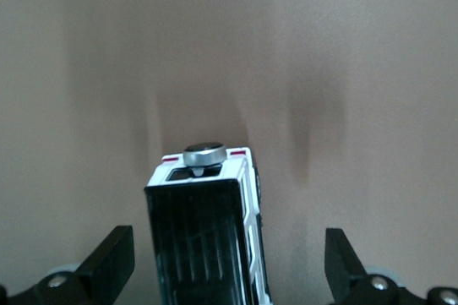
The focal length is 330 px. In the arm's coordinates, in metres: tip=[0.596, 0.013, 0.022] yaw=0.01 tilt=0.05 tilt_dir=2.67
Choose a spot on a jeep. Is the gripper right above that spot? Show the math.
Jeep: pixel (205, 242)
Going straight down, the gripper lands at: (232, 235)
Offset right in the image ≈ -0.008 m
Offset up in the image ≈ 0.009 m (as if seen from straight overhead; perspective puts the point's pixel below the landing spot)
Image right, in the arm's axes = (cos(yaw), sin(yaw)) = (cos(0.01), sin(0.01)) = (1.000, 0.010)
Image up, in the arm's axes = (-sin(yaw), cos(yaw)) = (-0.010, 1.000)
Move = offset right * image right + offset up * image up = -0.008 * (1.000, 0.010) + 0.009 * (-0.010, 1.000) = (-0.008, 0.009) m
Goal = tip + move = (0.596, 0.013) + (-0.008, 0.009) = (0.588, 0.022) m
Distance to move = sqrt((-0.008)^2 + 0.009^2) = 0.012 m
Lined up (within 0.02 m)? 0.012 < 0.02, so yes
